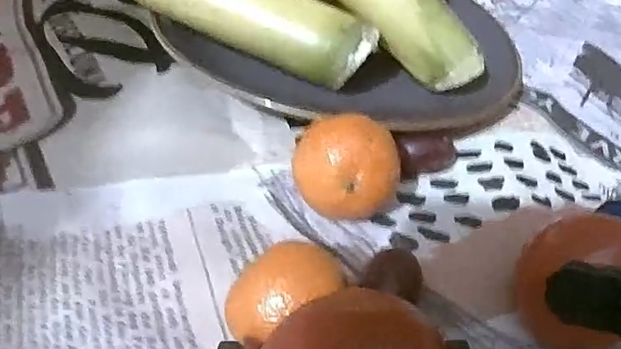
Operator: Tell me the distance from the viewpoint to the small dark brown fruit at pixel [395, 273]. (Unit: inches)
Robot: Somewhere near 6.2 inches.
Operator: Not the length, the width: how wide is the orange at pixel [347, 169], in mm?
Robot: Probably around 36 millimetres.
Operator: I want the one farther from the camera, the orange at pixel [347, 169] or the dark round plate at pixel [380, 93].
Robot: The dark round plate is deeper.
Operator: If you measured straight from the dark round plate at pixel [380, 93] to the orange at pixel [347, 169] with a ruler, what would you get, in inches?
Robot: Close to 3.3 inches.
